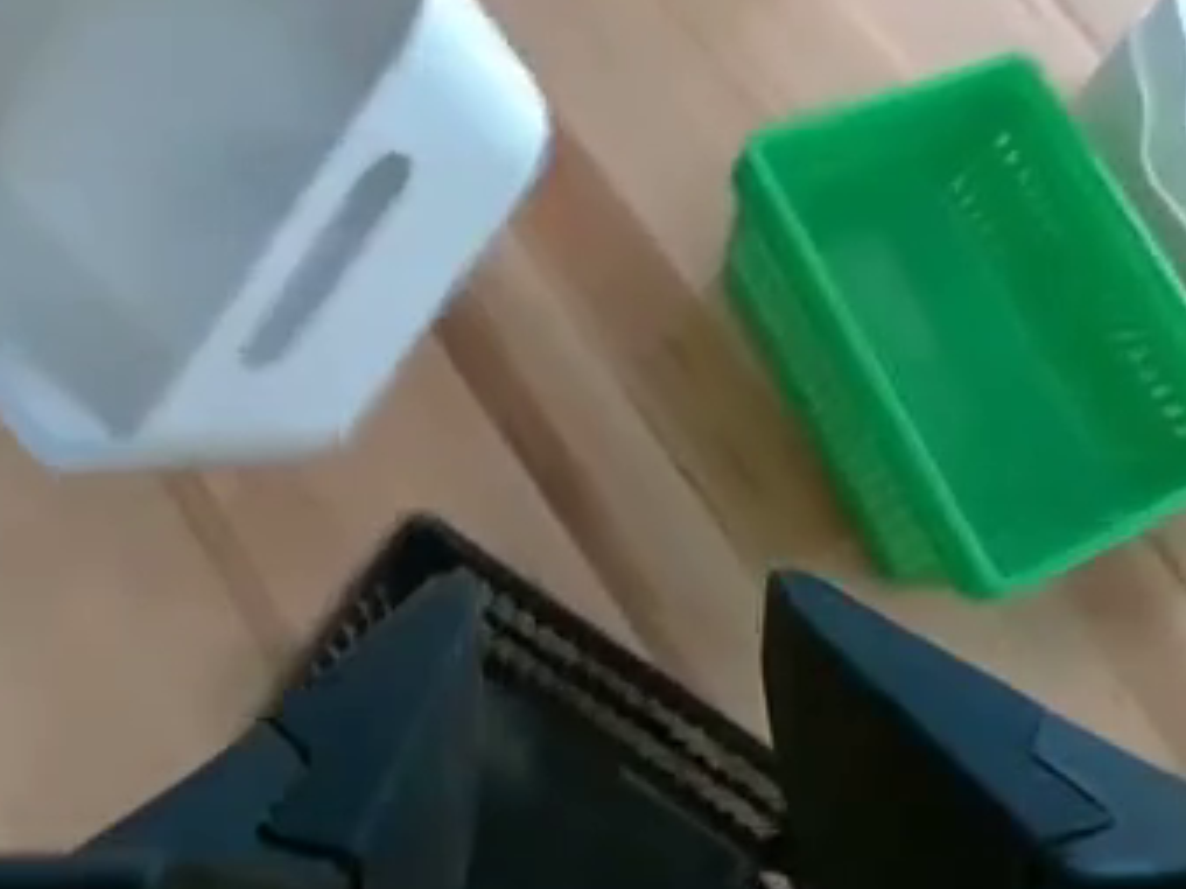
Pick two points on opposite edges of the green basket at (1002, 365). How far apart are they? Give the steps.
Real span ≈ 12.3 cm
Opposite edges: (802, 415), (1143, 229)
Span in the image = √((1143 − 802)² + (415 − 229)²) = 388 px
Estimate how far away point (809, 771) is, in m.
0.092
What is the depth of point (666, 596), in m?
0.362
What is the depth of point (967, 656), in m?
0.373
